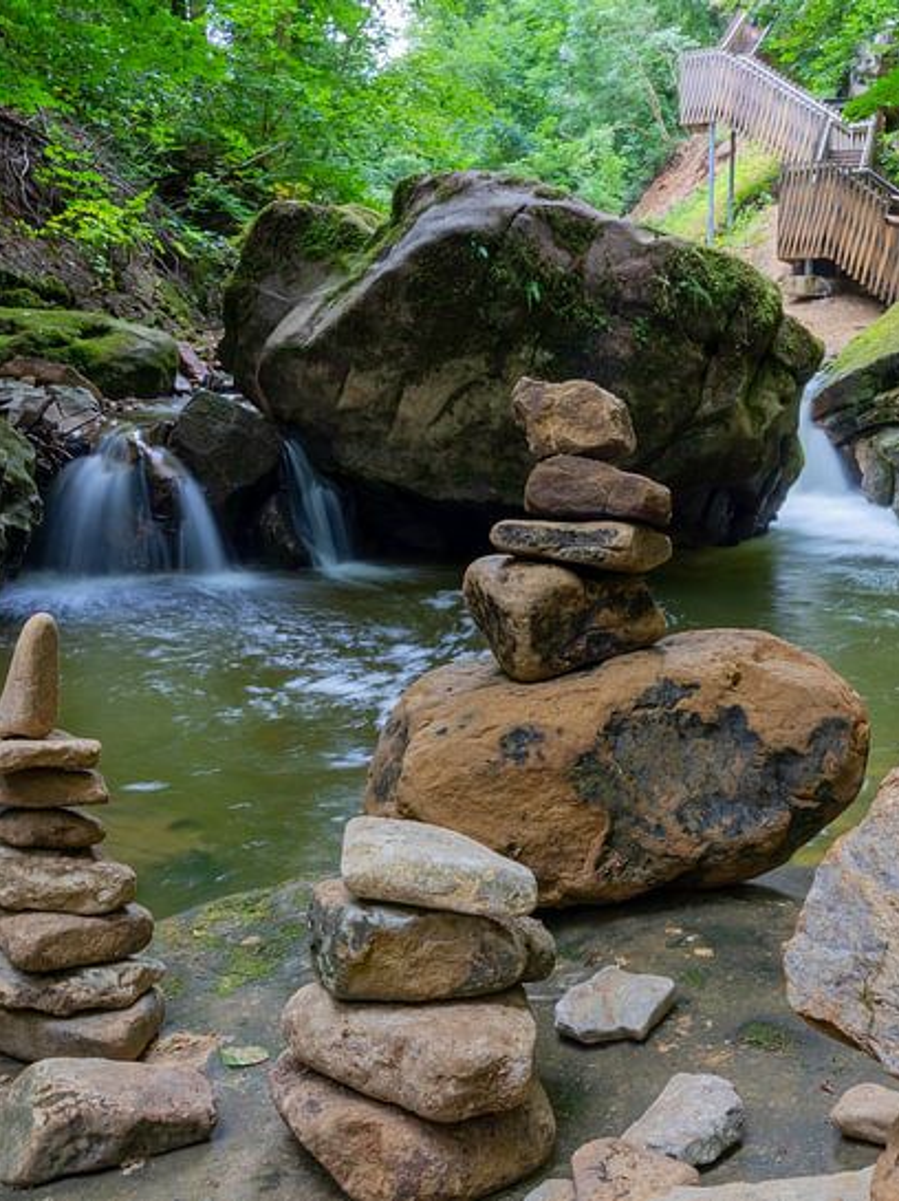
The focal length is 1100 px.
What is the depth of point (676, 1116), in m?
2.80
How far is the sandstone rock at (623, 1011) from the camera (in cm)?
348.4
